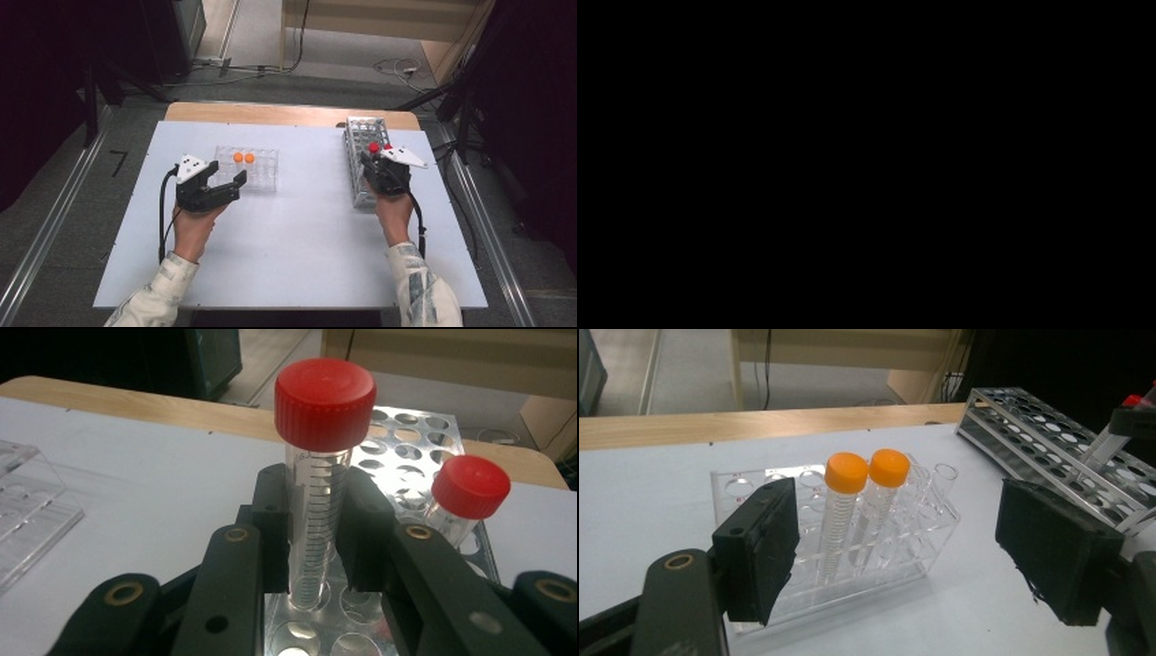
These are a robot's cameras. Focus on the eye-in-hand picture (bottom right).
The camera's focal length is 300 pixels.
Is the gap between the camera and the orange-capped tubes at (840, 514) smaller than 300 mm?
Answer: yes
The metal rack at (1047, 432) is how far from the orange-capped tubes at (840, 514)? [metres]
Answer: Approximately 0.31 m.
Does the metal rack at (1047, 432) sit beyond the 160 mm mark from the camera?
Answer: yes
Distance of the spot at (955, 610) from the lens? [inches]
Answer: The camera is 9 in from the spot at (955, 610).
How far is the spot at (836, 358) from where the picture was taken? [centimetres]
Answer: I'd estimate 150 cm.
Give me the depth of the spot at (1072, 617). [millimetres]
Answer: Depth: 71 mm.
